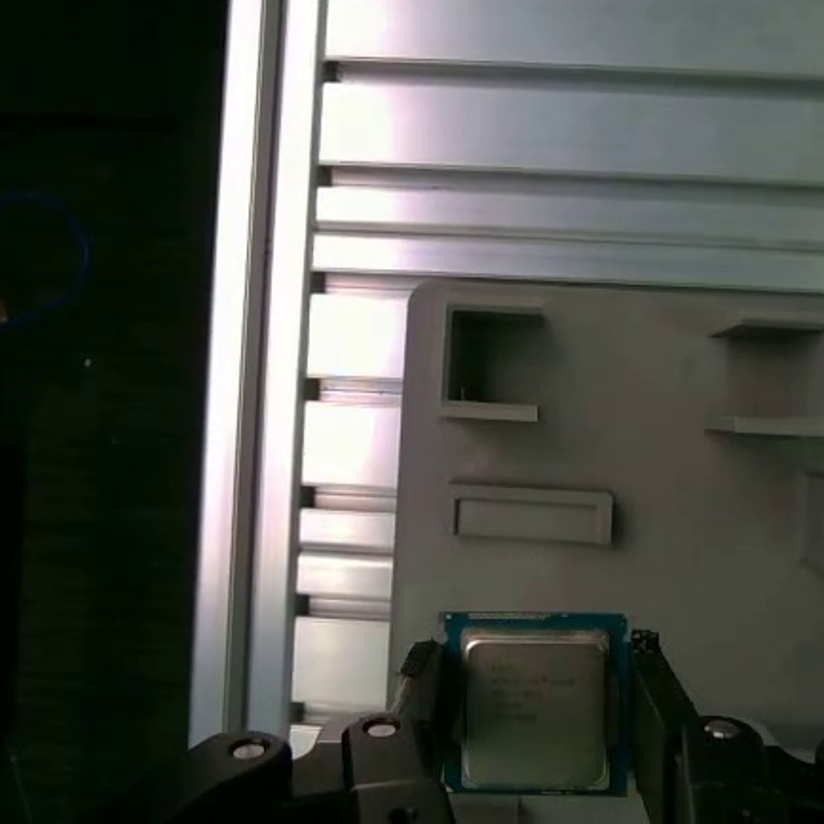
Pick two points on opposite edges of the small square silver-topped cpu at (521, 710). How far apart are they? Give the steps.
Actual span ≈ 2.7 cm
Edge pixels: (466, 710), (606, 710)
Span in the image = 606 - 466 = 140 px
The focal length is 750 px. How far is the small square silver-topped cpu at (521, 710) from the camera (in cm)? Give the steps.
Distance from the camera = focal length · actual span / span in the image = 750 · 2.7 / 140 = 14.5 cm
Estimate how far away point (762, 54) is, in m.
0.276
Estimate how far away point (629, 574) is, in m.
0.266
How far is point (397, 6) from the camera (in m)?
0.280
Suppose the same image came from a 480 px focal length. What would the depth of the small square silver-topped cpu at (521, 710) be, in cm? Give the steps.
Distance from the camera = focal length · actual span / span in the image = 480 · 2.7 / 140 = 9.3 cm
